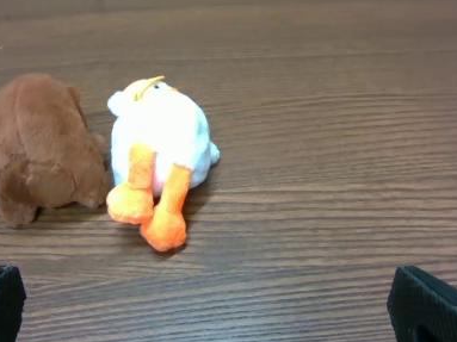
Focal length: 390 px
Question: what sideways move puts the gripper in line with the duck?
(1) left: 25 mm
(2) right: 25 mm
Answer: (1)

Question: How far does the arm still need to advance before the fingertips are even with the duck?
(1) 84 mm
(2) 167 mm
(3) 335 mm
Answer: (2)

